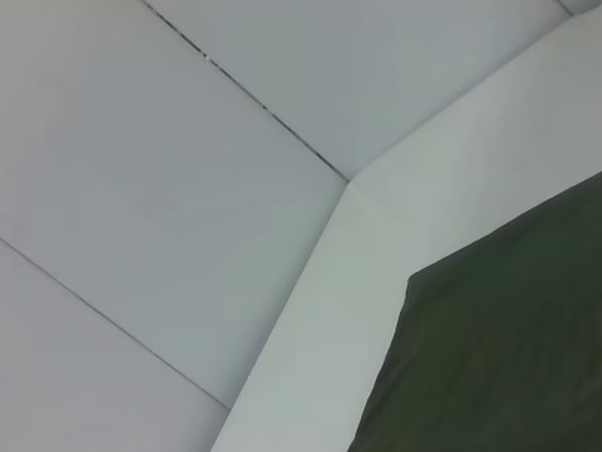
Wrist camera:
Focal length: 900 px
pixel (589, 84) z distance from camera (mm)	853
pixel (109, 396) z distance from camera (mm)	989
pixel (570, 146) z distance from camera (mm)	794
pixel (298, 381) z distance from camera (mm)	937
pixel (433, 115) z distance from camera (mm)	1165
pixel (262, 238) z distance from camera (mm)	1168
